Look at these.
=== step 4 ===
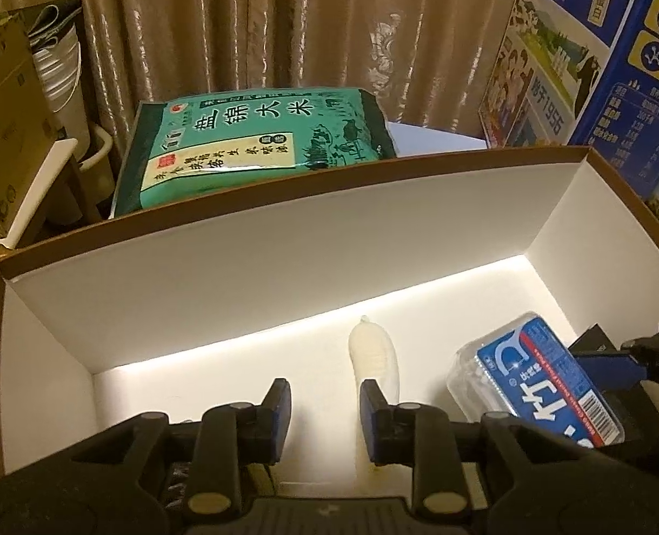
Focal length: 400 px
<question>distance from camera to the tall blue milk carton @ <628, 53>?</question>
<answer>About 6.2 in.</answer>
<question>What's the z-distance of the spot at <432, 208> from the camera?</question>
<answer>Maybe 8.1 in.</answer>
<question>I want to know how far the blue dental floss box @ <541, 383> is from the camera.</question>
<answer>Close to 5.7 in.</answer>
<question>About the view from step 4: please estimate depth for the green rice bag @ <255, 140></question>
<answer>Around 11.0 in.</answer>
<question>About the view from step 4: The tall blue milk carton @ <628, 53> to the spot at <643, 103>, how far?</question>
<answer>Roughly 1.5 in.</answer>
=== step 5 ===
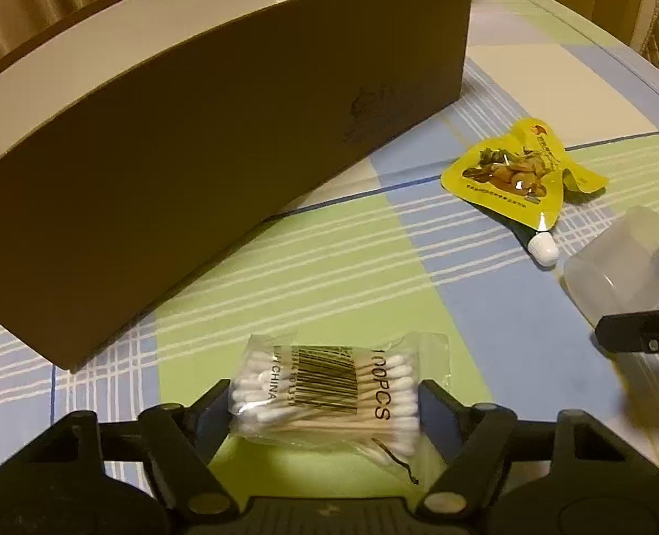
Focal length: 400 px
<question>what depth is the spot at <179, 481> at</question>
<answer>Somewhere near 2.5 in.</answer>
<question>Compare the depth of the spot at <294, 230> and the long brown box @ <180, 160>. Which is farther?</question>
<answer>The spot at <294, 230> is further.</answer>
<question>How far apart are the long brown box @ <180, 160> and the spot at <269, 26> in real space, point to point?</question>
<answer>I'd say 2.7 in.</answer>
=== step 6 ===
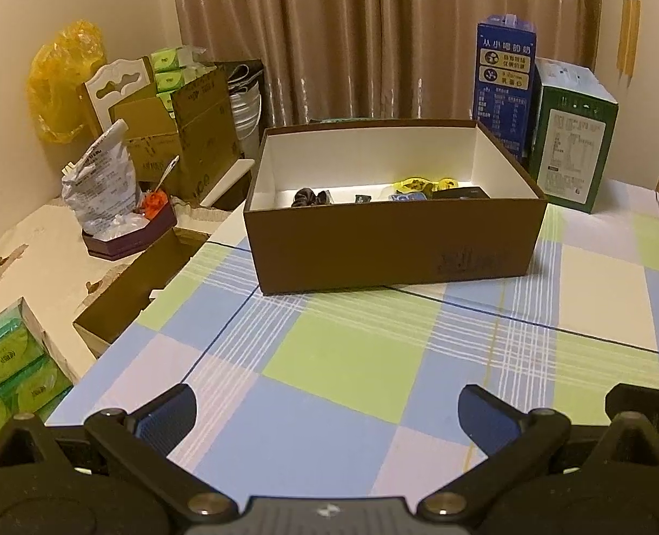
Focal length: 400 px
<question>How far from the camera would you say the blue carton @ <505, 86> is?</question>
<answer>About 20.3 in from the camera.</answer>
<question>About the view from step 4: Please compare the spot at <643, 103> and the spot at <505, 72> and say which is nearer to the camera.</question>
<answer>The nearer one is the spot at <643, 103>.</answer>
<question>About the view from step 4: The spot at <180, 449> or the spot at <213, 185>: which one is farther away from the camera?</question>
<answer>The spot at <213, 185> is further.</answer>
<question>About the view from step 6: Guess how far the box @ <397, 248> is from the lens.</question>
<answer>Somewhere near 17.0 in.</answer>
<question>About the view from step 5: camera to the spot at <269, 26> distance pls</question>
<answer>Roughly 5.8 in from the viewpoint.</answer>
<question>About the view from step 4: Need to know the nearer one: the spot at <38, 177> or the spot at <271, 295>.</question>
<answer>Looks like the spot at <271, 295>.</answer>
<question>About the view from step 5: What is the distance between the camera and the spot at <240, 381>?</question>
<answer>Roughly 5.2 in.</answer>
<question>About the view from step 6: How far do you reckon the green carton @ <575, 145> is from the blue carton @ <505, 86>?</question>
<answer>Just about 5.5 in.</answer>
